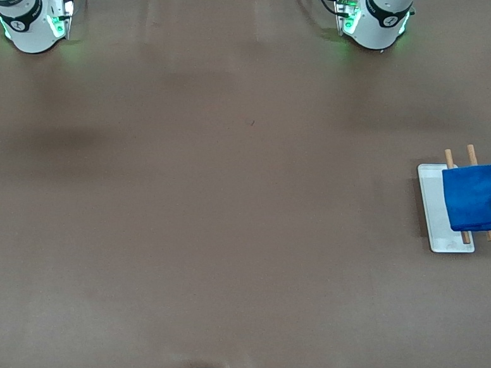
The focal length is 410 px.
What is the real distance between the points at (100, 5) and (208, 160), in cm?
66.2
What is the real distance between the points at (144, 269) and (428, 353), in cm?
71.4
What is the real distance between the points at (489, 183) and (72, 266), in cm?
103.4
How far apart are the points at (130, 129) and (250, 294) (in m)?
0.574
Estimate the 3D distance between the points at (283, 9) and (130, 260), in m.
0.932
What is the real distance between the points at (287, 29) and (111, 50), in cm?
56.6
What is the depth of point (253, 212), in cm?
110.7
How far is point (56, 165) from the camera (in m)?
1.169
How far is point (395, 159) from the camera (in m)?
1.159
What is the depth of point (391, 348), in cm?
98.4
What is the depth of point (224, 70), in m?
1.251
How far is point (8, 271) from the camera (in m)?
1.072
